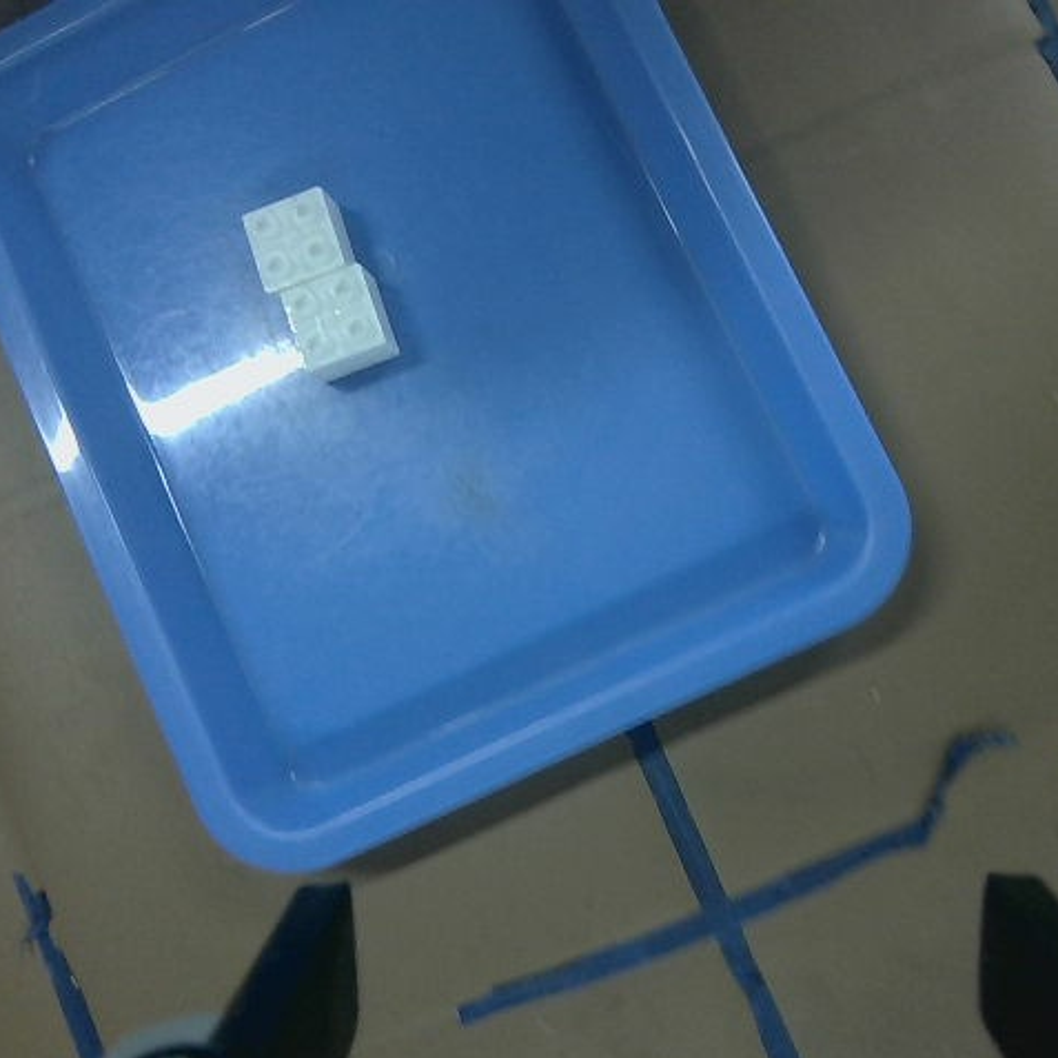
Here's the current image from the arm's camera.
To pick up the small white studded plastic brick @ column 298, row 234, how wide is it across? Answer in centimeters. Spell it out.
three centimetres
